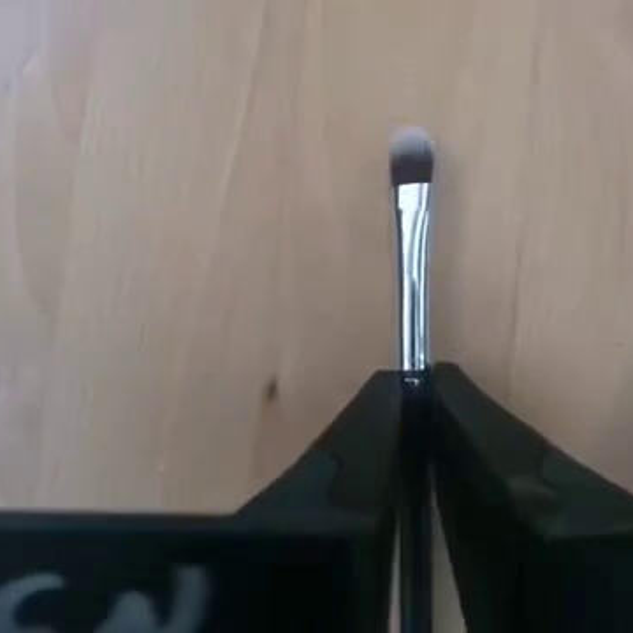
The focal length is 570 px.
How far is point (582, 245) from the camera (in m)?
0.09
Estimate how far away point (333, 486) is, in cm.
6.5
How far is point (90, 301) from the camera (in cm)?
10.1
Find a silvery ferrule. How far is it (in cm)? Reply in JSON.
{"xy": [410, 359], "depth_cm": 9.5}
